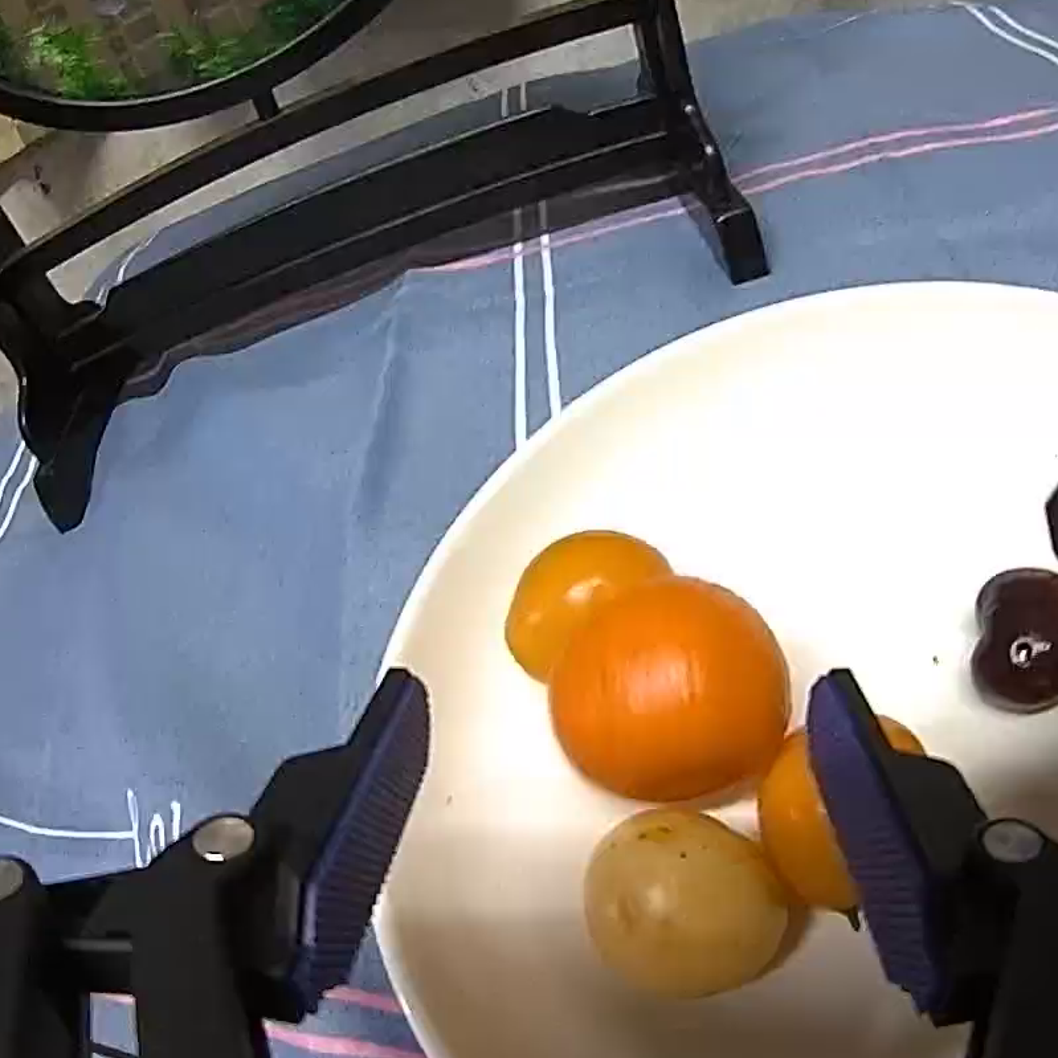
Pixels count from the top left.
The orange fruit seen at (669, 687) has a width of 4.7 cm.
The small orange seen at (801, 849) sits 13.2 cm from the camera.
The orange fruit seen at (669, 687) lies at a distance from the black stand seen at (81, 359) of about 37.2 cm.
